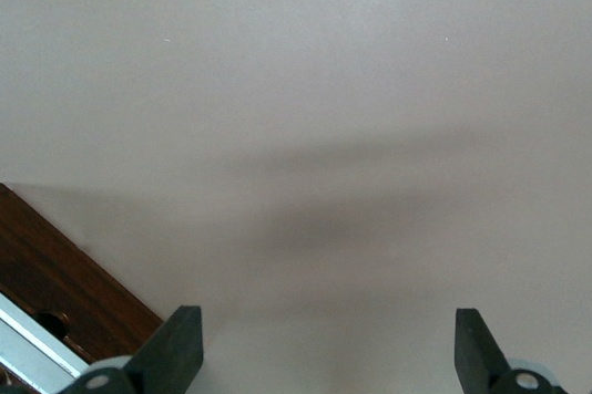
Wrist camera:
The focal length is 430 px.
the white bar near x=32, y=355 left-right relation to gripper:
left
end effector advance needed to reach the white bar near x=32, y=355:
23.0cm
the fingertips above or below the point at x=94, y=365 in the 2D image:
above
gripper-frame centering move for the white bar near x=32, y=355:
left 30.5cm, down 18.4cm
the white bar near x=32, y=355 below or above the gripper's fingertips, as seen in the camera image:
below
